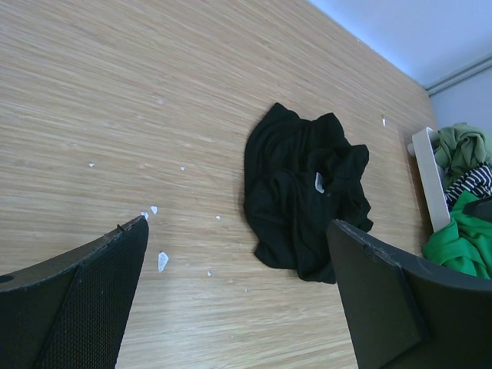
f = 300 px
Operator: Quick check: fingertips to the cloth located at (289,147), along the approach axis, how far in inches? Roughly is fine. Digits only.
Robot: 8
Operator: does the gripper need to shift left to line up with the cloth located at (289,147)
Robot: No
